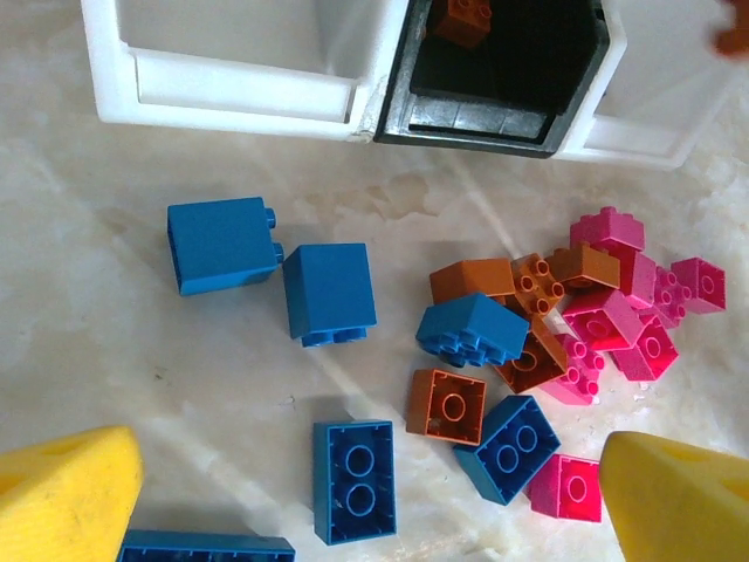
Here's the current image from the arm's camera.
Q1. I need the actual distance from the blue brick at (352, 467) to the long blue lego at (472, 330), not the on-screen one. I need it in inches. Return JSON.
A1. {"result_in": 3.2}

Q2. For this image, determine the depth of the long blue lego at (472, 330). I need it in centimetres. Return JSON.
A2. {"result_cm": 20.7}

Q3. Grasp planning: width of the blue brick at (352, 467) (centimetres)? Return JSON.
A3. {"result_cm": 3.5}

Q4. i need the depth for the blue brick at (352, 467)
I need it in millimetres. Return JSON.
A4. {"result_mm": 201}

